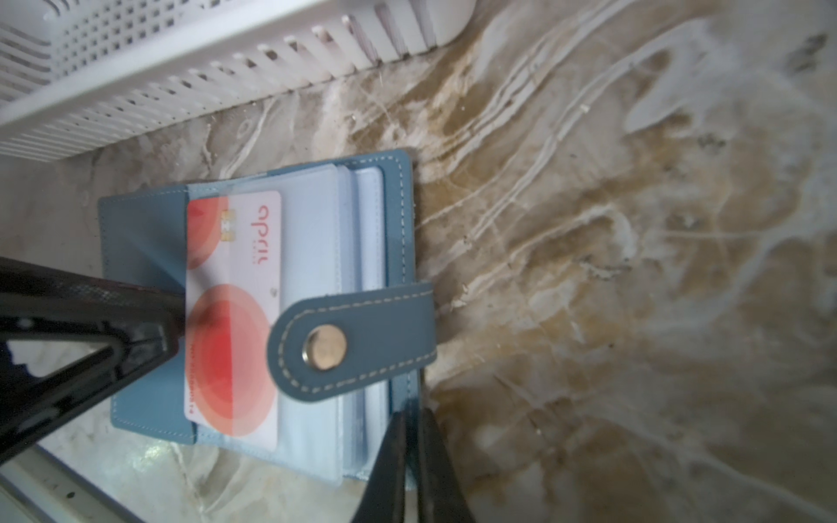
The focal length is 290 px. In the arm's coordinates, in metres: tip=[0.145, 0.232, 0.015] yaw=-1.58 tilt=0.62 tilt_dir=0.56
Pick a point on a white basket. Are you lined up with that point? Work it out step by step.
White basket: pixel (111, 69)
Spot straight below the gripper: (413, 420)
Error right in the picture ≈ -0.078 m
Error up in the picture ≈ 0.102 m
Picture right, in the arm's axes = (cos(yaw), sin(yaw)) = (cos(-1.58), sin(-1.58)) = (-0.009, -1.000)
Picture up, in the arm's axes = (-sin(yaw), cos(yaw)) = (1.000, -0.009)
Move = error right × picture right + error up × picture up = -0.078 × (-0.009, -1.000) + 0.102 × (1.000, -0.009) = (0.103, 0.077) m
Goal = tip + move = (0.145, 0.232) + (0.103, 0.077) = (0.248, 0.309) m
Length of the move = √(0.103² + 0.077²) = 0.129 m
Lined up (within 0.02 m)? 0.129 ≥ 0.02, so no
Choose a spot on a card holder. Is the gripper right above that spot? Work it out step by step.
Card holder: pixel (385, 318)
Spot straight below the gripper: (413, 420)
Error right in the picture ≈ 0.003 m
Error up in the picture ≈ 0.036 m
Picture right, in the arm's axes = (cos(yaw), sin(yaw)) = (cos(-1.58), sin(-1.58)) = (-0.009, -1.000)
Picture up, in the arm's axes = (-sin(yaw), cos(yaw)) = (1.000, -0.009)
Move = error right × picture right + error up × picture up = 0.003 × (-0.009, -1.000) + 0.036 × (1.000, -0.009) = (0.036, -0.003) m
Goal = tip + move = (0.145, 0.232) + (0.036, -0.003) = (0.181, 0.229) m
Length of the move = √(0.036² + (-0.003)²) = 0.036 m
Lined up (within 0.02 m)? 0.036 ≥ 0.02, so no
